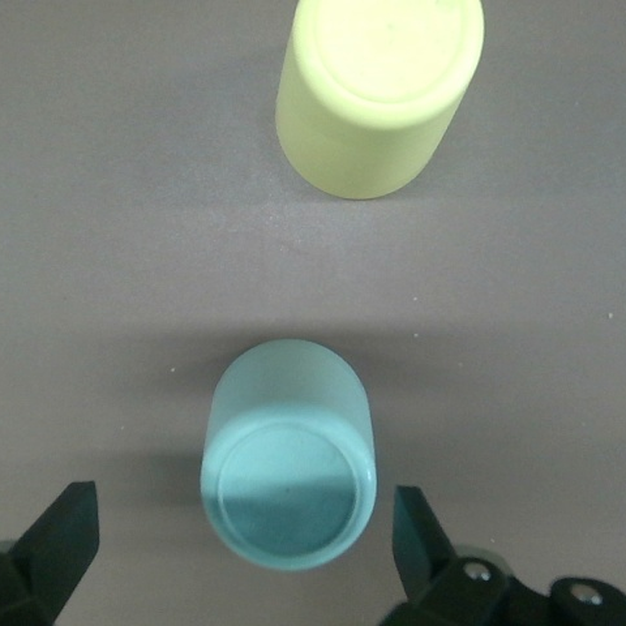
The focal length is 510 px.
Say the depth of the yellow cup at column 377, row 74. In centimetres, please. Roughly 14.7 centimetres.
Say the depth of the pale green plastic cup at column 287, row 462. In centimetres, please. Roughly 15.6 centimetres.
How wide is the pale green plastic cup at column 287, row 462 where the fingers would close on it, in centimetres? Roughly 5.4 centimetres.
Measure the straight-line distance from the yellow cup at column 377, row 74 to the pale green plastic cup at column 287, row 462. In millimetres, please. Roughly 119 millimetres.
